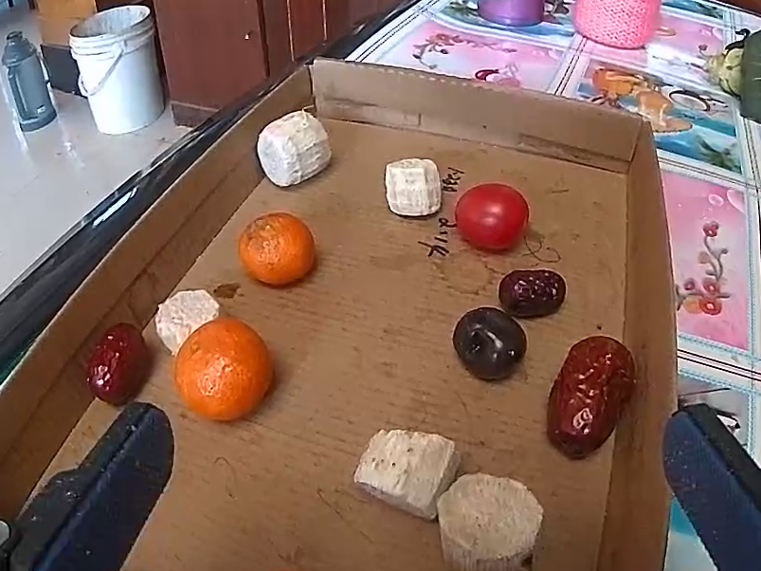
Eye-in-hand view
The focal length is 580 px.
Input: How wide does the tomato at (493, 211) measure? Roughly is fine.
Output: 3 cm
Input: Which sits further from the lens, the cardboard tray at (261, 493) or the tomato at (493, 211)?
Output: The tomato
